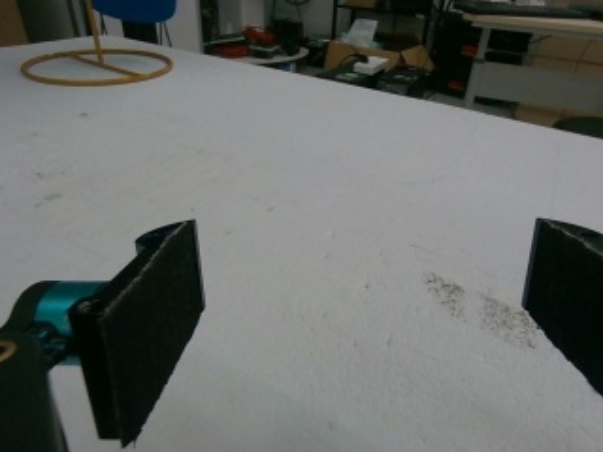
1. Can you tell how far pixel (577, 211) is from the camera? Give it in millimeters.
Around 252 mm.
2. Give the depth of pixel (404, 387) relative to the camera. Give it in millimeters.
Around 145 mm.
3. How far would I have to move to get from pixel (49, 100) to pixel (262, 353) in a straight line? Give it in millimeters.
Around 355 mm.
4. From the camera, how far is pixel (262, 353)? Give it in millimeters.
Around 156 mm.
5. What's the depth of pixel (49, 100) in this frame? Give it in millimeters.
Around 385 mm.
